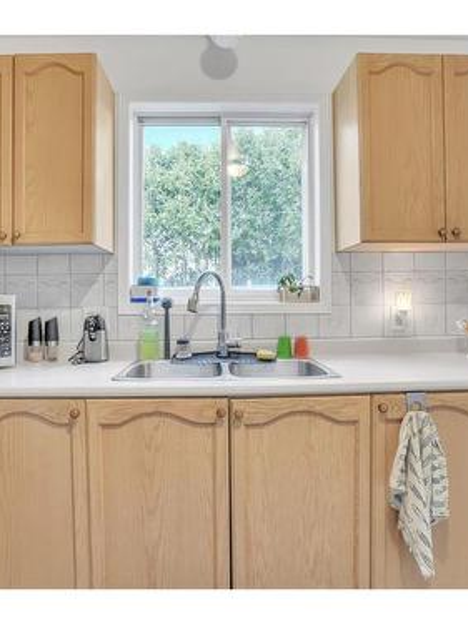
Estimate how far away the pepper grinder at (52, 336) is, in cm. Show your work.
Endpoints: (52, 317), (52, 361)
Physical size ≈ 20.1 cm
Size in the image = 361 - 317 = 44 px
Focal length ≈ 420 px
Distance = focal length × physical size / size in the image = 420 × 20.1 / 44 = 191.9 cm
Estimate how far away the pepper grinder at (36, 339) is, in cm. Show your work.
Endpoints: (35, 317), (35, 362)
Physical size ≈ 20.0 cm
Size in the image = 362 - 317 = 45 px
Distance = focal length × physical size / size in the image = 420 × 20.0 / 45 = 186.7 cm
